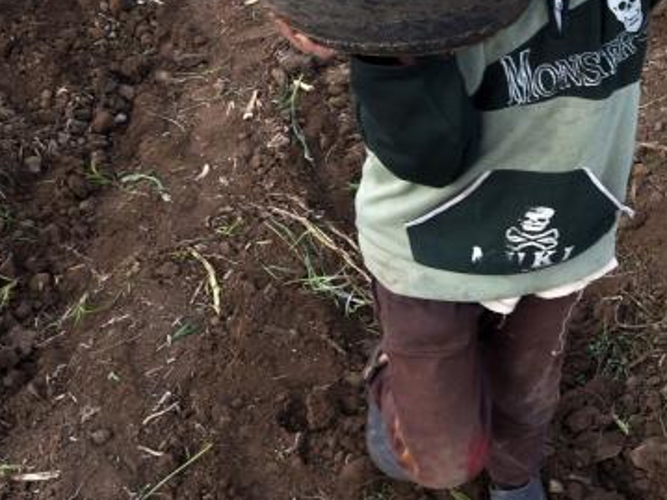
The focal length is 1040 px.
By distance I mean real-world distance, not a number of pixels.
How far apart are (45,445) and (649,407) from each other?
157 cm

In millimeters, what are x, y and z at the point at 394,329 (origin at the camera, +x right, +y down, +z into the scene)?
(125, 150, 2035)

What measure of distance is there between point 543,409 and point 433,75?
1070mm

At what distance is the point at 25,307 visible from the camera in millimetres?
3222

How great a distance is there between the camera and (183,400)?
283cm

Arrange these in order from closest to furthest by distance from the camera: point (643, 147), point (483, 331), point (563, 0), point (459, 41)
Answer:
1. point (459, 41)
2. point (563, 0)
3. point (483, 331)
4. point (643, 147)

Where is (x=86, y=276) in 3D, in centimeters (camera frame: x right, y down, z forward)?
(-73, 7, 328)

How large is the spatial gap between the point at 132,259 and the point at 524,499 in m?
1.42

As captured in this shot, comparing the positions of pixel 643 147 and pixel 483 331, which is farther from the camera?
pixel 643 147

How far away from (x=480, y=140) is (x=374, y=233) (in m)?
0.28

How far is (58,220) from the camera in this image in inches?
136

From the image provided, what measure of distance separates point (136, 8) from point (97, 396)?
1.93 meters

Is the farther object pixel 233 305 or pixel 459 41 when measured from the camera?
pixel 233 305

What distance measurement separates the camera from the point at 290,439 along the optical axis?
2.72 metres

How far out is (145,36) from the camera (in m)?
4.14

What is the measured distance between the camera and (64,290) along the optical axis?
326cm

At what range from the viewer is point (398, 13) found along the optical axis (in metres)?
1.26

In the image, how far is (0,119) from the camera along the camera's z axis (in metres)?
3.76

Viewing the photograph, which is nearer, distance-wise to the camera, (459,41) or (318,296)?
(459,41)

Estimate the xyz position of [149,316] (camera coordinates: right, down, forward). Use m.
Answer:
(-0.50, 0.18, 3.05)

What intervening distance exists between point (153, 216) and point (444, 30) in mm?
2195

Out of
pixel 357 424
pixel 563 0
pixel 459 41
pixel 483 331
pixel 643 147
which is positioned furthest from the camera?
pixel 643 147

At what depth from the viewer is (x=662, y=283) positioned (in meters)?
2.92
